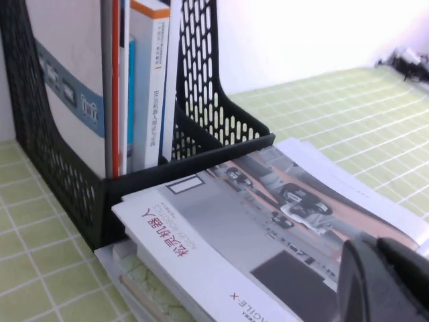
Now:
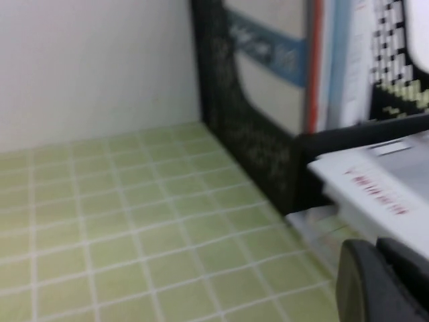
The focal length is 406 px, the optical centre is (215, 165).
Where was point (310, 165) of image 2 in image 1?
[112, 208]
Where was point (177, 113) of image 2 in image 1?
out of view
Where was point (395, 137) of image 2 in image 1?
[192, 172]
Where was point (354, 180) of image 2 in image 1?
[150, 222]
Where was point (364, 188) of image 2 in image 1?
[157, 230]
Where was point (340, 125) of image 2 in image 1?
[143, 168]
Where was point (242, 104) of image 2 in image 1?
[53, 136]
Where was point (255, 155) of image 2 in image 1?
[68, 187]
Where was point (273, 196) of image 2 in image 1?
[84, 230]
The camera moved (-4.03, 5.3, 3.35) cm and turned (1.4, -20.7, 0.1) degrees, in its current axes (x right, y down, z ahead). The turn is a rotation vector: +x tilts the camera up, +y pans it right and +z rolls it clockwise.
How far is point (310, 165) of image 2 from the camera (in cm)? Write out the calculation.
In image 1: (112, 208)
Lens distortion: small
Without the rotation = (112, 208) rotated by (-1.4, 20.7, -0.1) degrees = (261, 217)
Parallax in y = 217 - 165 = 52 px
Pixels from centre = 217 - 165 = 52 px
Depth = (focal length * move down - pixels from centre * move ahead) / parallax = (406 * 5.3 - 52 * 3.35) / 52 = (2151.8 - 174.2) / 52 = 1977.6 / 52 = 38.0 cm
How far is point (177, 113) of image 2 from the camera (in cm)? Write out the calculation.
In image 1: out of view, so can't triangulate
Depth: about 64.8 cm
